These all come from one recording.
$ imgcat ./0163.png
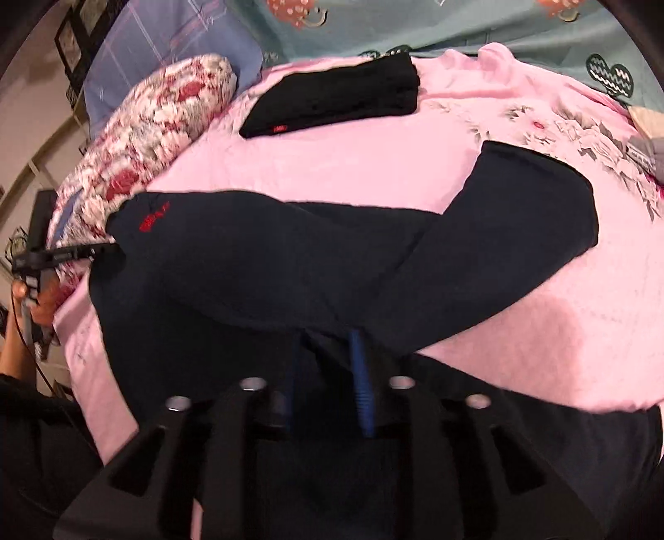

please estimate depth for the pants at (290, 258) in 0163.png The pants at (290, 258) in 0163.png lies at roughly 0.171 m from the camera.
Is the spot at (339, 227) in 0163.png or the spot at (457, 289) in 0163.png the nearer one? Between the spot at (339, 227) in 0163.png and the spot at (457, 289) in 0163.png, the one more in the foreground is the spot at (457, 289) in 0163.png.
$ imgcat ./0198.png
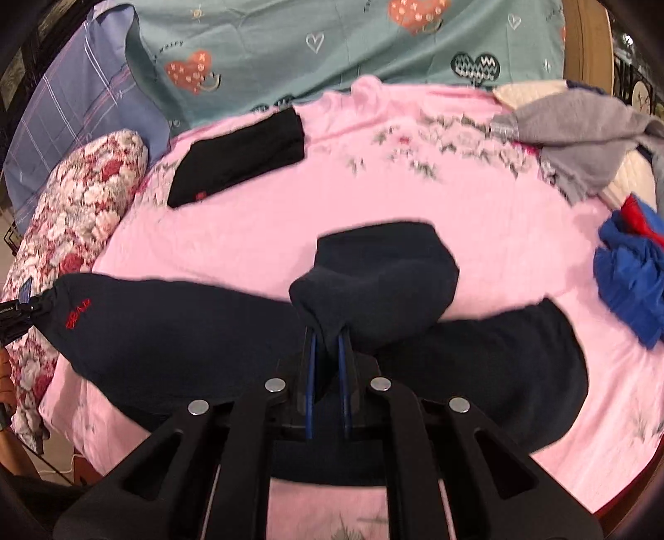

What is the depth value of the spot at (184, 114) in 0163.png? From the lens, the spot at (184, 114) in 0163.png is about 0.431 m away.
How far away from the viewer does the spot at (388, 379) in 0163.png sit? The range from the camera to the spot at (388, 379) in 0163.png is 0.082 m.
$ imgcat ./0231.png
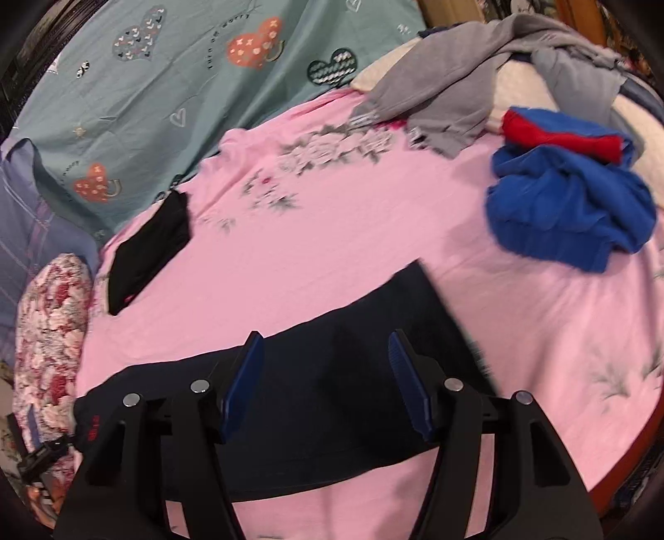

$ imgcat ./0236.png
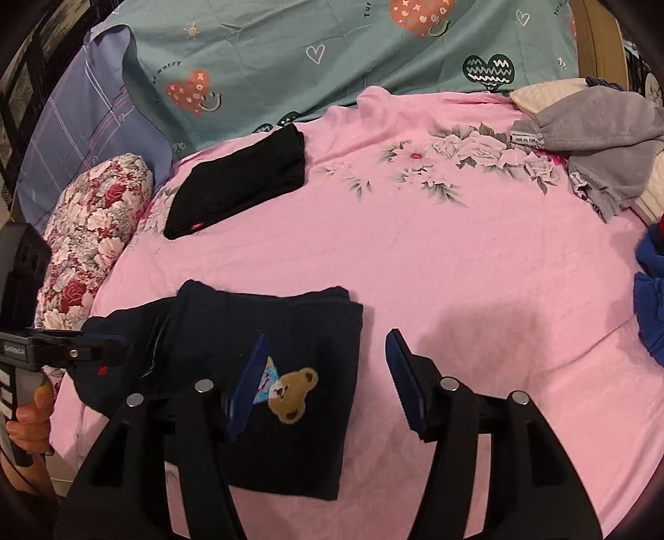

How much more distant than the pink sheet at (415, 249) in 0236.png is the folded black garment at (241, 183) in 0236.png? From the viewpoint, the folded black garment at (241, 183) in 0236.png is farther than the pink sheet at (415, 249) in 0236.png by approximately 0.133 m.
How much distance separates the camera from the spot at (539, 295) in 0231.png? The depth of the spot at (539, 295) in 0231.png is 0.146 m.
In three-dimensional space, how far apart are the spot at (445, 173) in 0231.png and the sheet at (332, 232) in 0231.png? Taking depth into account, the spot at (445, 173) in 0231.png and the sheet at (332, 232) in 0231.png are 0.163 m apart.
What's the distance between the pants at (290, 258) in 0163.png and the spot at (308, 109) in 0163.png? The pants at (290, 258) in 0163.png and the spot at (308, 109) in 0163.png are 0.247 m apart.
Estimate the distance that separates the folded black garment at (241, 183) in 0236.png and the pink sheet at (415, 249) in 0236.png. The actual distance between the folded black garment at (241, 183) in 0236.png and the pink sheet at (415, 249) in 0236.png is close to 0.282 m.
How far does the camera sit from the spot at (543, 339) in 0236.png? The depth of the spot at (543, 339) in 0236.png is 0.136 m.
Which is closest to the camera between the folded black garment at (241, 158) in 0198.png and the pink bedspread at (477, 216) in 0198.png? In the depth comparison of the folded black garment at (241, 158) in 0198.png and the pink bedspread at (477, 216) in 0198.png, the closer one is the pink bedspread.
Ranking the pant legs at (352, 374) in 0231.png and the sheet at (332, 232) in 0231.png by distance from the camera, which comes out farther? Ranking the pant legs at (352, 374) in 0231.png and the sheet at (332, 232) in 0231.png by depth, the farther comes out as the sheet.
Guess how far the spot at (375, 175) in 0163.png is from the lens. From the lens, the spot at (375, 175) in 0163.png is about 0.225 m away.
